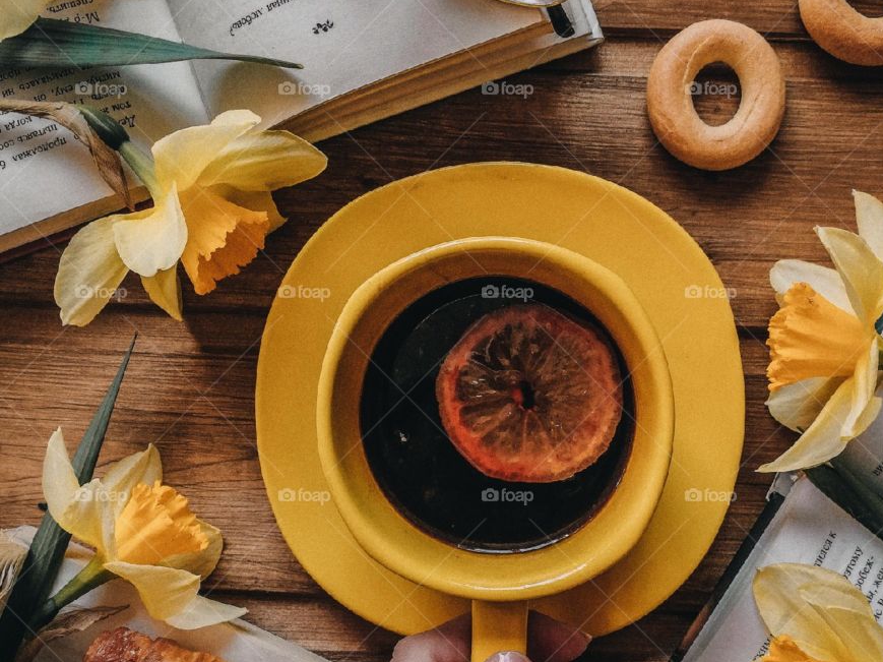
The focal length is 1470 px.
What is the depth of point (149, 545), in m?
0.453
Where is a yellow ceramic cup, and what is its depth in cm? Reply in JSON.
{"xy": [456, 562], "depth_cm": 41.3}
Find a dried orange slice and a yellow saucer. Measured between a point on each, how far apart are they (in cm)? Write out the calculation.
Dried orange slice: pixel (529, 396), depth ≈ 45.6 cm
Yellow saucer: pixel (549, 221), depth ≈ 44.5 cm
Gap across the image ≈ 5.3 cm
Depth gap = 45.6 − 44.5 = 1.1 cm
Distance = √(gap across the image² + depth gap²) = √(5.3² + 1.1²) = 5.4 cm
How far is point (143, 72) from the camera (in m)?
0.468
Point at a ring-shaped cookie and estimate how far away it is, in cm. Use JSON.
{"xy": [682, 105], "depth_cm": 46.3}
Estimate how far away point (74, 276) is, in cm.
44.8
